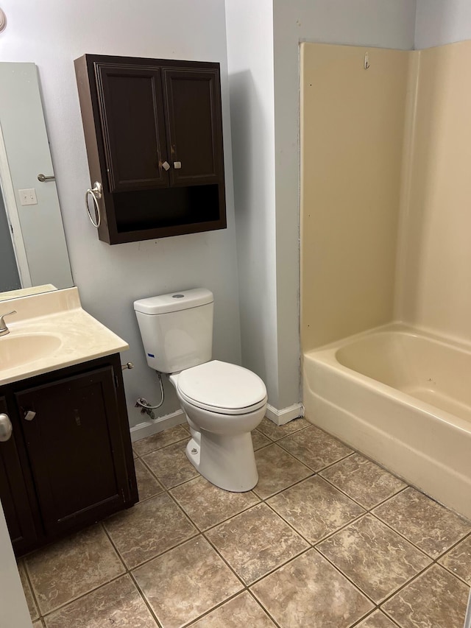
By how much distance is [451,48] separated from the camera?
2.31m

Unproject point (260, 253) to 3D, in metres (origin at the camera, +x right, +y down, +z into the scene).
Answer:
(0.13, -0.31, 2.47)

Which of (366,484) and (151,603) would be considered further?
(366,484)

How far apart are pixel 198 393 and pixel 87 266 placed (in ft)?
2.58

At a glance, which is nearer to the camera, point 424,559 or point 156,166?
point 424,559

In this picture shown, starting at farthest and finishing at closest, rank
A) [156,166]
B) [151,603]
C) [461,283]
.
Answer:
[461,283] > [156,166] > [151,603]

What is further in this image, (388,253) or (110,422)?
(388,253)

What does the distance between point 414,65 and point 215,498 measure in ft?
7.70

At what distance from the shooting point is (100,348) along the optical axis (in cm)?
174

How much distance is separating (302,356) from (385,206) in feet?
3.11

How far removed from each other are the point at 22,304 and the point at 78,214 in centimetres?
46

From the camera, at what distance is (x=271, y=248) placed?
2.38 m

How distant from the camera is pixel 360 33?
2.29 metres

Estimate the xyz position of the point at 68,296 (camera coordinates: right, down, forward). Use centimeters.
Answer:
(-75, -8, 216)

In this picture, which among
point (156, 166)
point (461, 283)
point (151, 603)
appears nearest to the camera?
point (151, 603)

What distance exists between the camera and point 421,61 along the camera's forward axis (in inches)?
96.7

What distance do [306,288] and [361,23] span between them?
50.7 inches

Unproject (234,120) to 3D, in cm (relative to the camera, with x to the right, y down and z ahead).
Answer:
(-1, -98, 242)

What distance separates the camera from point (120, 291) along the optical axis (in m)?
2.34

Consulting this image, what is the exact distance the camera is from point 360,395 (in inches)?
90.3

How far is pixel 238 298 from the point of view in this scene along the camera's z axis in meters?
2.74

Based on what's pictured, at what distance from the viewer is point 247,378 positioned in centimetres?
217

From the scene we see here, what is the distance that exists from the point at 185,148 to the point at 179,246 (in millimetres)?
514
